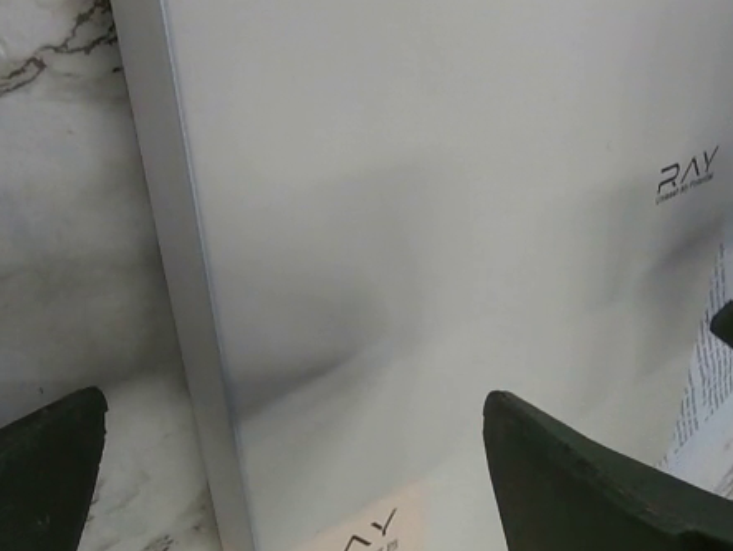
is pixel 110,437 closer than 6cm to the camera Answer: No.
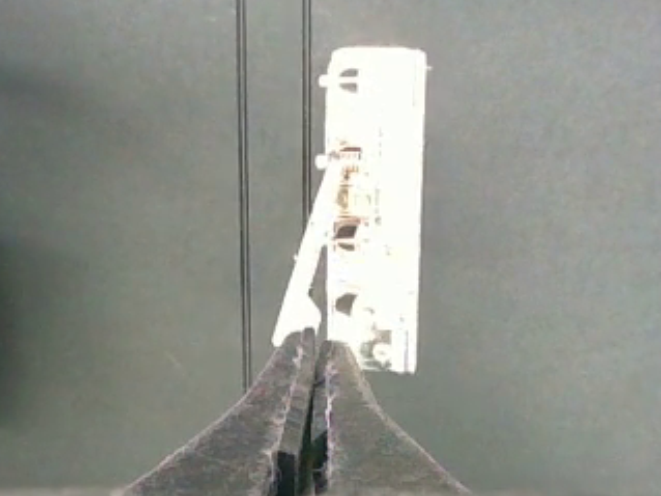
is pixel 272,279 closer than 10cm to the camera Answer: No.
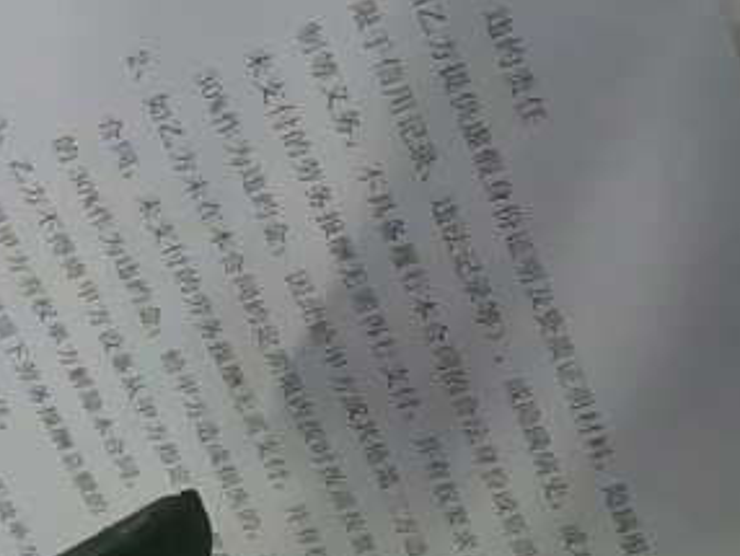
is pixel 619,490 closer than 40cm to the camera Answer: Yes.
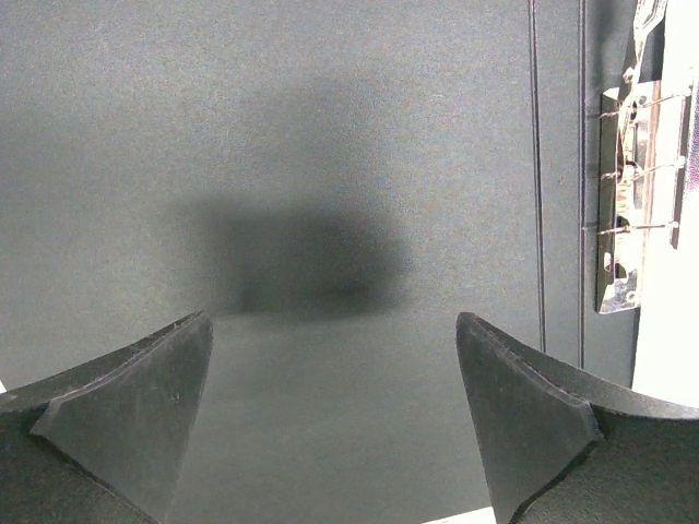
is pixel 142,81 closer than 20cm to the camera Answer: Yes.
